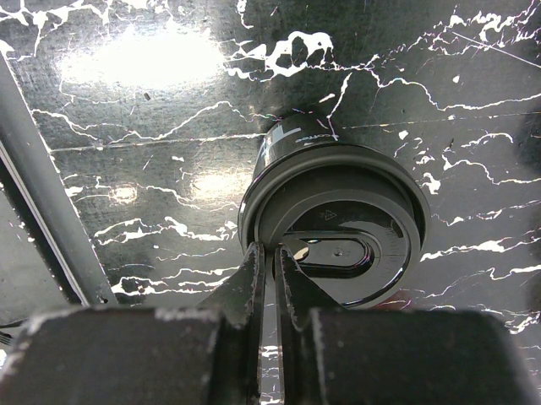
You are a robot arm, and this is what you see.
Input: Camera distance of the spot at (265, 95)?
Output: Around 22.3 centimetres
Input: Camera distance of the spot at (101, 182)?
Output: Around 25.0 centimetres
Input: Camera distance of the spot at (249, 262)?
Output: Around 11.4 centimetres
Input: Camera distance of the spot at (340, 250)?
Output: Around 14.9 centimetres
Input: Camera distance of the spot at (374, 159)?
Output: Around 13.4 centimetres
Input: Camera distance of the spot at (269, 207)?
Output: Around 14.3 centimetres
